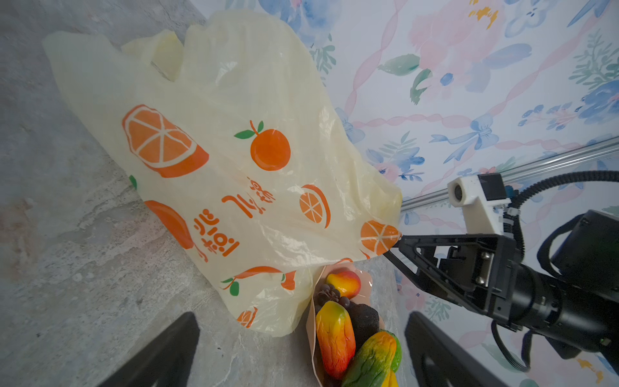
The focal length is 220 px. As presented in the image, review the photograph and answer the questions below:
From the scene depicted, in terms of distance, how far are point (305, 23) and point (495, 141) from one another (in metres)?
0.65

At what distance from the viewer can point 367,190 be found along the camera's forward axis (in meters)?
0.27

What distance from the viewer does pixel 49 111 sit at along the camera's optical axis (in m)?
0.20

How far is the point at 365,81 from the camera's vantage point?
51.8 cm

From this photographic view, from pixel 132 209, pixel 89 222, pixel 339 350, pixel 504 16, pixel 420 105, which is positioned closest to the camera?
pixel 89 222

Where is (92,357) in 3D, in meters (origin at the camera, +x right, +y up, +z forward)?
(-0.172, -0.121, 0.175)

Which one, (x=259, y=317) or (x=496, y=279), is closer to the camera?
(x=496, y=279)

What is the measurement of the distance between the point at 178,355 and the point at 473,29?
25.20 inches

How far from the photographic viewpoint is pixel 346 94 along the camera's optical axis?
1.789 ft

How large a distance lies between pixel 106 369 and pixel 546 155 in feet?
3.65

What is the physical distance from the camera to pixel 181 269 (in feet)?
0.81

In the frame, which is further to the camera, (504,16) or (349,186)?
(504,16)

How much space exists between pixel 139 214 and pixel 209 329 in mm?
144

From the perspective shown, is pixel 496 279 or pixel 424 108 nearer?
pixel 496 279

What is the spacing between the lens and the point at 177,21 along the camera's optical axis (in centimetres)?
34.0

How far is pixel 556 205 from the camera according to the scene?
26.46 inches

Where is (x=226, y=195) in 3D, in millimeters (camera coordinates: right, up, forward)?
(-62, 2, 174)

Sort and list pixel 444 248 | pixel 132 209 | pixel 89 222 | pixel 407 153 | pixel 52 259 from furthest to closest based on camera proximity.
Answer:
pixel 407 153
pixel 444 248
pixel 132 209
pixel 89 222
pixel 52 259

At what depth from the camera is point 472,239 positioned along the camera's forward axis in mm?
202

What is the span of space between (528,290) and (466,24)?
465 millimetres

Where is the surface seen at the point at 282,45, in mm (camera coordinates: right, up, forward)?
(-25, 165, 249)

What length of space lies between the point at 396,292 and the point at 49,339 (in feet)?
2.79

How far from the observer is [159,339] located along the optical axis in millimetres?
75
